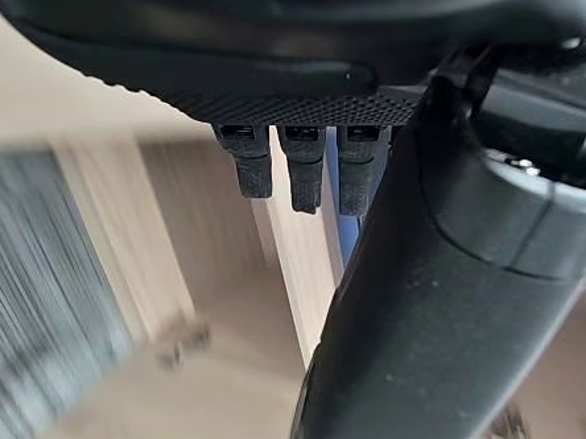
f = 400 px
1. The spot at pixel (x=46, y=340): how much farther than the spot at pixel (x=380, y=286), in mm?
Around 657 millimetres
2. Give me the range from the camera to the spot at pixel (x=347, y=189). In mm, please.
Around 178 millimetres
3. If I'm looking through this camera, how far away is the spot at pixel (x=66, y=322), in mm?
Around 736 millimetres
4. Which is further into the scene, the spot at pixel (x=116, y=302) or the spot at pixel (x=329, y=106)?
The spot at pixel (x=116, y=302)
